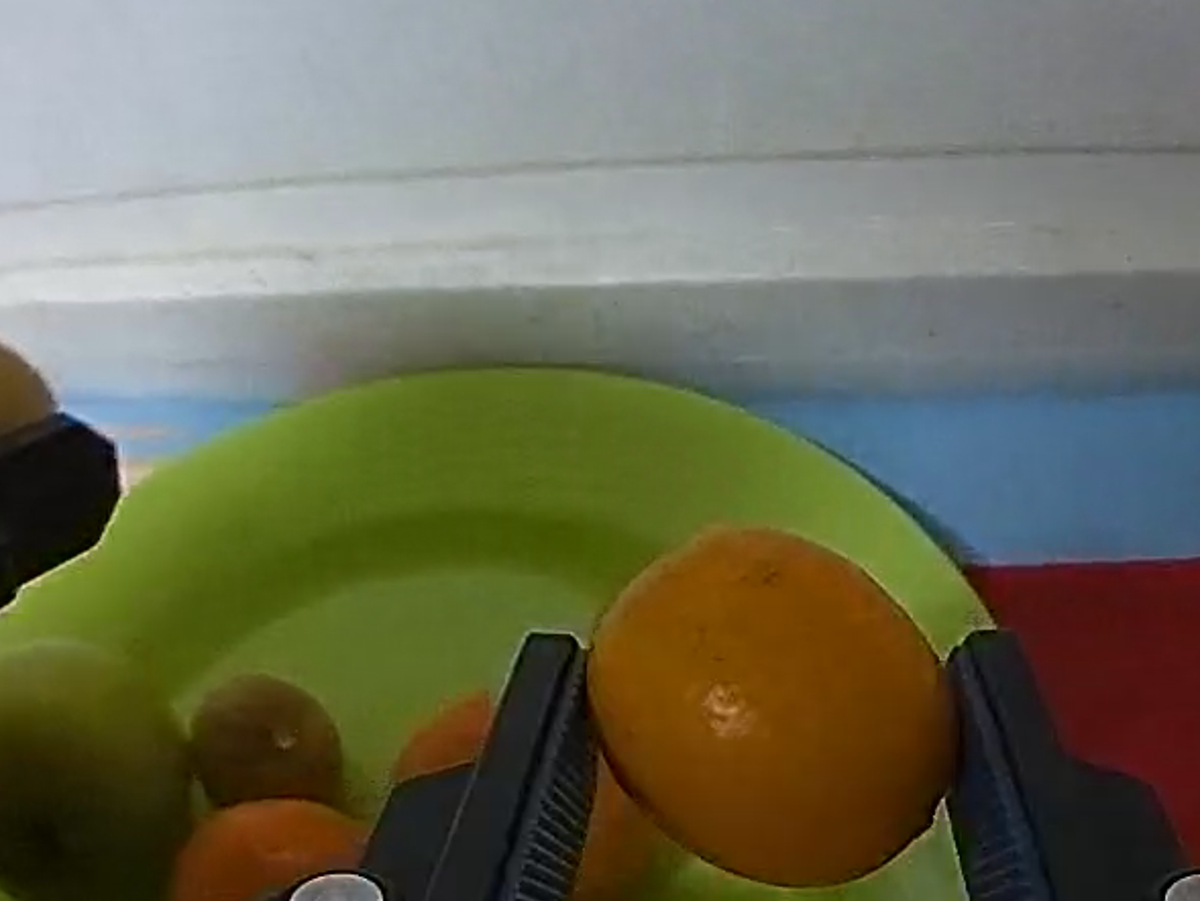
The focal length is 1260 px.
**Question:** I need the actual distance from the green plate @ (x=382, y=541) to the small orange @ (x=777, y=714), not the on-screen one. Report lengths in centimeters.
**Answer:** 17.6 centimeters

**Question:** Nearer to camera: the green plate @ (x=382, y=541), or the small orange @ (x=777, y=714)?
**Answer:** the small orange

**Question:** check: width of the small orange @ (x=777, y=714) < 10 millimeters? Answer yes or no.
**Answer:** no

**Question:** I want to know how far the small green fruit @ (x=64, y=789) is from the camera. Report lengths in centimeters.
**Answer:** 17.2 centimeters

